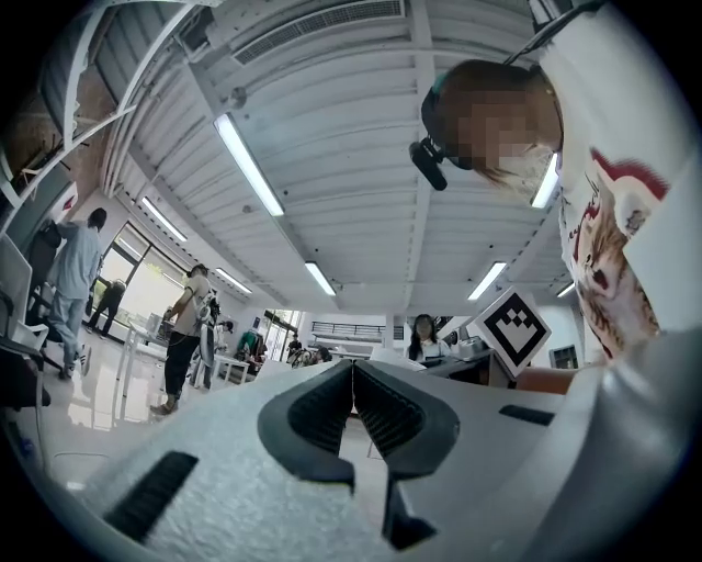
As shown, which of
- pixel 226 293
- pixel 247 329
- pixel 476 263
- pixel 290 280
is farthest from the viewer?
pixel 247 329

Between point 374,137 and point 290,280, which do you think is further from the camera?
point 290,280

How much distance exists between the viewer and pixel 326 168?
1691 millimetres

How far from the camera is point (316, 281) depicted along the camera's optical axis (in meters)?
4.059

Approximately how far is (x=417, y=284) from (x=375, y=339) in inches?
70.25

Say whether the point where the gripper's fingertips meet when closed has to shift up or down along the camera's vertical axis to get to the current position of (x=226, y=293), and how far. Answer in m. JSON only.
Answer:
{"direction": "down", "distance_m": 0.435}

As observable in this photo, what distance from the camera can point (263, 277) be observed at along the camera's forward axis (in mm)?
4228

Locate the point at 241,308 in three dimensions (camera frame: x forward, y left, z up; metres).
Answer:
(5.391, 4.005, -1.092)

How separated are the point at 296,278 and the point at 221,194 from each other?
2.493 m

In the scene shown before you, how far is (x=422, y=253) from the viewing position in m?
2.713

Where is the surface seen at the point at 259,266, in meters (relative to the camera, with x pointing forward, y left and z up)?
(3.753, 2.246, 0.324)

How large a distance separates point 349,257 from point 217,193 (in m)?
2.508

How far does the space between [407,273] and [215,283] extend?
18.892 feet

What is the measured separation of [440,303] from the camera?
4.289 meters

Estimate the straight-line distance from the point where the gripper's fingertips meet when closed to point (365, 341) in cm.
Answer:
439.0

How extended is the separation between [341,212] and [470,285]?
3293 millimetres

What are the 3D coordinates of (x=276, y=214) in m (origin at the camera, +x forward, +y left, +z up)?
(1.848, 0.903, 0.793)

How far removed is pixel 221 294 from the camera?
465.3cm

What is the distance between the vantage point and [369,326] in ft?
15.989

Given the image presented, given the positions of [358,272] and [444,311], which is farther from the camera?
[444,311]

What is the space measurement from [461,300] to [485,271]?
1391 mm

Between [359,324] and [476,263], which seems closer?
[476,263]

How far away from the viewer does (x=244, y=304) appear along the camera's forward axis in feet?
18.204

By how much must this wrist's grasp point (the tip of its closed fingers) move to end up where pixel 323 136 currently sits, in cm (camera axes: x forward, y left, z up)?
(127.1, 29.5, 152.8)

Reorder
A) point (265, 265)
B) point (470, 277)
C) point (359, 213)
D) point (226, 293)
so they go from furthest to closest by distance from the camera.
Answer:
point (226, 293)
point (265, 265)
point (470, 277)
point (359, 213)

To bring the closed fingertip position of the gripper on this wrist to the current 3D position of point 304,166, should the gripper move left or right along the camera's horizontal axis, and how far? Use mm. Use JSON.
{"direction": "left", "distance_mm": 553}

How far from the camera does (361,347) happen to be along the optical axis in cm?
413.0
